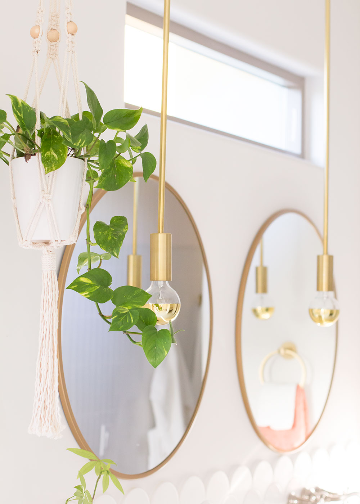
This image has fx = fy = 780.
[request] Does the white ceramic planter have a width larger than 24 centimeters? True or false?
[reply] false
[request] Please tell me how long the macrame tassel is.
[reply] 32 centimeters
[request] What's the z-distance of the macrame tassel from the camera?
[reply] 133 centimeters
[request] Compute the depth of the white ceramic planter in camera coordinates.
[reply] 130 centimeters
